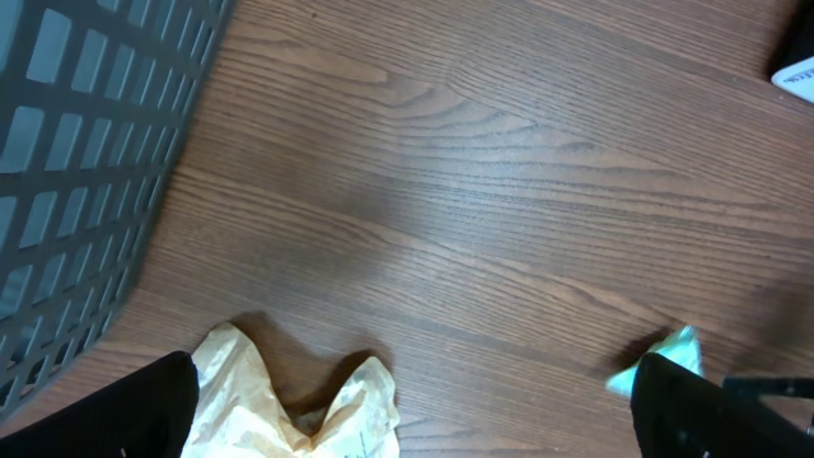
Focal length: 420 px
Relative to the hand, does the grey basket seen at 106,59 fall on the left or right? Left, that's it.
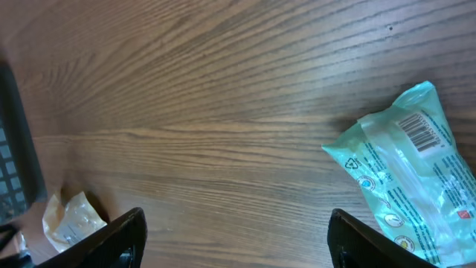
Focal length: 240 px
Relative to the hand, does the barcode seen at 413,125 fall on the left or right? Right, that's it.
